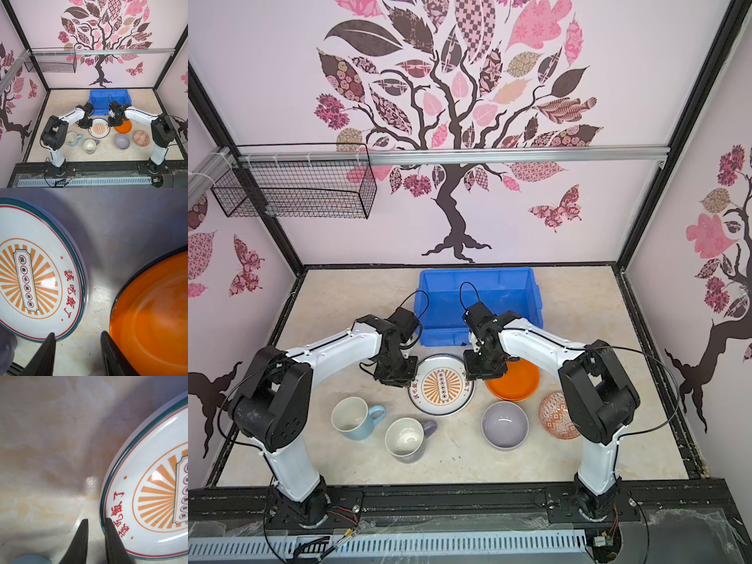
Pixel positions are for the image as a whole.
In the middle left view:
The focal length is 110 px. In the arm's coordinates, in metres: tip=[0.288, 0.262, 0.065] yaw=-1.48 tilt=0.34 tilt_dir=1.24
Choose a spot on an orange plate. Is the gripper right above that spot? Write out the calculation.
Orange plate: at (175, 309)
Going straight down, the gripper lands at: (89, 304)
Offset right in the picture ≈ 0.088 m
Offset up in the picture ≈ 0.017 m, after correcting for the viewing angle (in raw pixels, the point is below the landing spot)
Picture right, in the arm's axes = (cos(yaw), sin(yaw)) = (cos(-1.48), sin(-1.48)) = (0.091, -0.996)
Picture up, in the arm's axes = (-sin(yaw), cos(yaw)) = (0.996, 0.091)
Move = offset right × picture right + offset up × picture up = 0.088 × (0.091, -0.996) + 0.017 × (0.996, 0.091) = (0.025, -0.086) m
Target = tip + move = (0.288, 0.262) + (0.025, -0.086) = (0.313, 0.176) m
Length of the move = √(0.025² + (-0.086)²) = 0.090 m
Lined up (within 0.02 m)? 0.090 ≥ 0.02, so no
